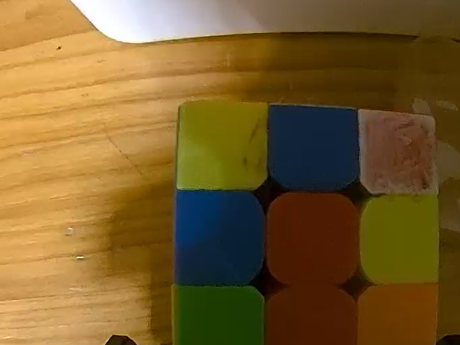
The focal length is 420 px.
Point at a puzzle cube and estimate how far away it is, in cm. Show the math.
Location: (305, 232)
Endpoints: (173, 237), (437, 240)
Size in the image = √((437 − 173)² + (240 − 237)²) = 264 px
True size ≈ 5.3 cm
Depth = focal length × true size / size in the image = 420 × 5.3 / 264 = 8.4 cm
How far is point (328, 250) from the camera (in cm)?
8.0
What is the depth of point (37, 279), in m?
0.12
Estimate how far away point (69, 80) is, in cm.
12.7
